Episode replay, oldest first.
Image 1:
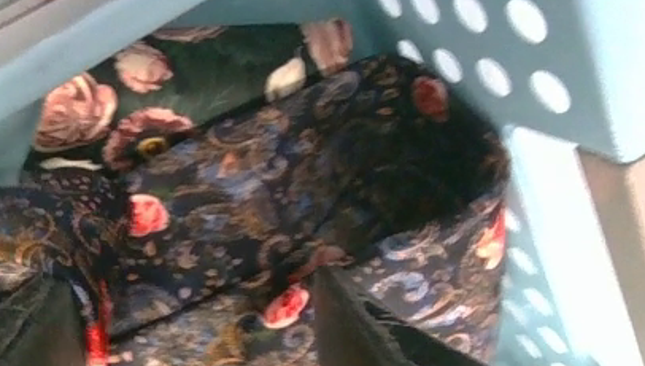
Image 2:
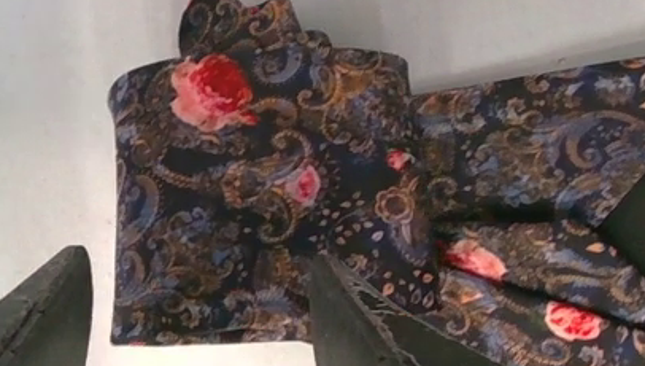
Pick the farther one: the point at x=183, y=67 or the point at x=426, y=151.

The point at x=426, y=151

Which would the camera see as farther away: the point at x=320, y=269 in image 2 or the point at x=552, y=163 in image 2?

The point at x=552, y=163 in image 2

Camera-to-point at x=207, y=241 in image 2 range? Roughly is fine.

6 inches

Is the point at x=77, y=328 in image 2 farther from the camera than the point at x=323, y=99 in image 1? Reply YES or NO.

NO

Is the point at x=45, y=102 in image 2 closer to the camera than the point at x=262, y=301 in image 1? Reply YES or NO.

NO

